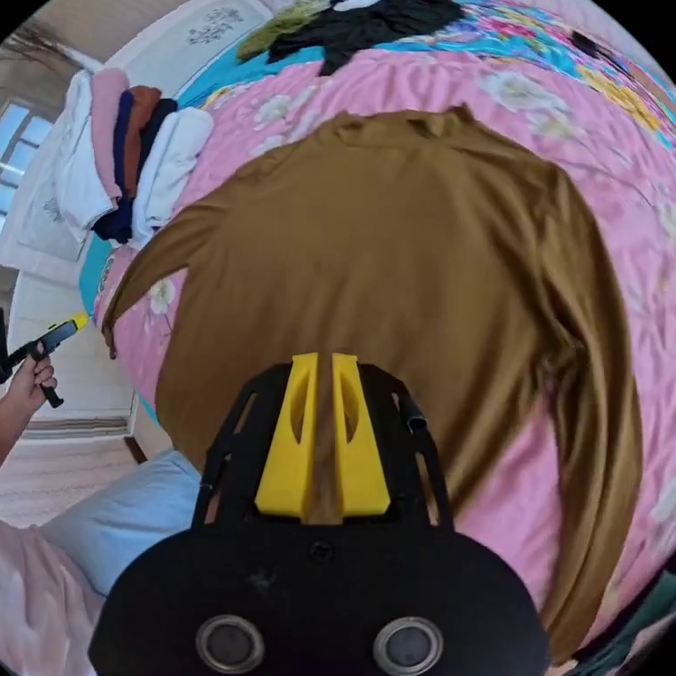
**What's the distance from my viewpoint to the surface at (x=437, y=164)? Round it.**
22 centimeters

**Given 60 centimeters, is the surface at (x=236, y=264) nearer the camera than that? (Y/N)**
Y

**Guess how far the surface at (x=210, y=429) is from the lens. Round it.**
26 centimeters

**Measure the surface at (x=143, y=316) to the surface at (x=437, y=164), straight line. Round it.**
52 centimeters

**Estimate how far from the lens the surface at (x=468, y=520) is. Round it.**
15 centimeters

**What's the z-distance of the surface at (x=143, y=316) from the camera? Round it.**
39 centimeters

